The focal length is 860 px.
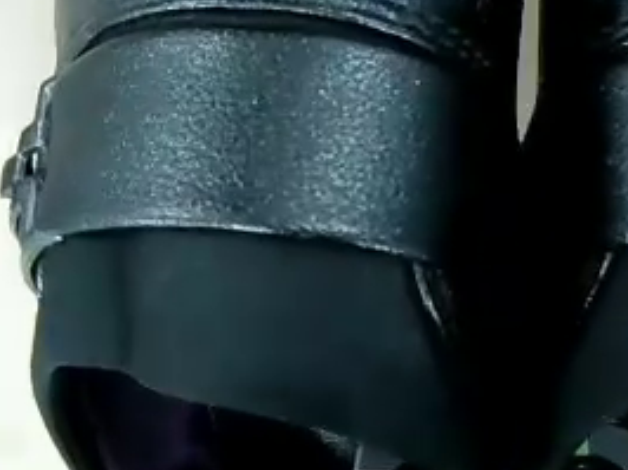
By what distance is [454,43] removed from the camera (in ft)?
0.32

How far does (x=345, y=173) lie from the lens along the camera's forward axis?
9.2 cm

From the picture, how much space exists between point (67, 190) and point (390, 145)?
0.131 ft

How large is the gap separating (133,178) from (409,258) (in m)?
0.03

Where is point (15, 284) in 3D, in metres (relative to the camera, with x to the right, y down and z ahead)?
(-0.109, 0.019, 0.299)

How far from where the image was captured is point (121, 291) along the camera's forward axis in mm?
96

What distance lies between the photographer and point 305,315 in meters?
0.09

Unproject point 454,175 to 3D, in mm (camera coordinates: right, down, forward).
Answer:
(16, -7, 97)

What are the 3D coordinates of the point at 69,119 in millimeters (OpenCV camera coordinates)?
(-31, -14, 103)

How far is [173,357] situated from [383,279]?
0.03 m

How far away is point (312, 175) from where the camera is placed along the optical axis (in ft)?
0.30

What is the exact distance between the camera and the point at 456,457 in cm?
9.4

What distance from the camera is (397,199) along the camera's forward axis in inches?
3.66

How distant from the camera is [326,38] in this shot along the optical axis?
0.09m

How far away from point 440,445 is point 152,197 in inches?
1.65

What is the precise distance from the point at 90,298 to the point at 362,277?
0.105 feet

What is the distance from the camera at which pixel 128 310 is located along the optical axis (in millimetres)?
95

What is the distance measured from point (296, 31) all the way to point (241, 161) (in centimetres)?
1.5
